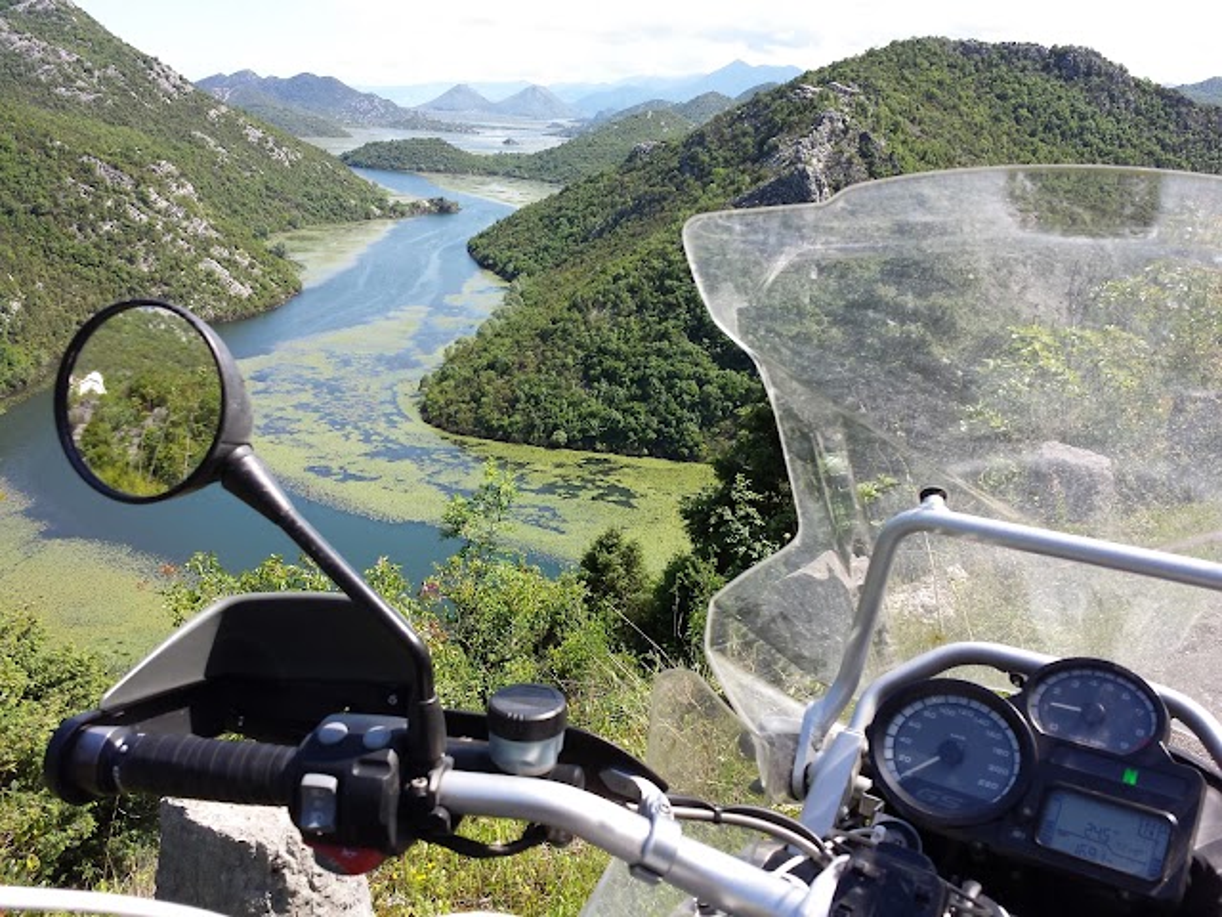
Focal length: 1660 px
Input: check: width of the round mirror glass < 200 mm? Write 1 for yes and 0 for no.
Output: 1
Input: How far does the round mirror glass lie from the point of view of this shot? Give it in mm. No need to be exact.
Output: approx. 990 mm
